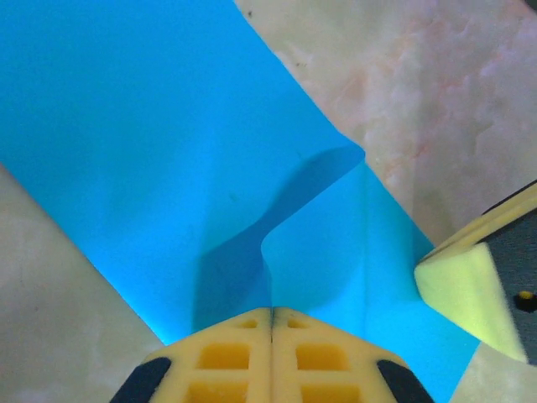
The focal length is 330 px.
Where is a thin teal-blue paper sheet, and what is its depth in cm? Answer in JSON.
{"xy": [159, 132], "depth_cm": 10.7}
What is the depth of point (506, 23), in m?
0.195
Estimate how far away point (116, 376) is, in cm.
9.0
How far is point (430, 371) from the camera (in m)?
0.121
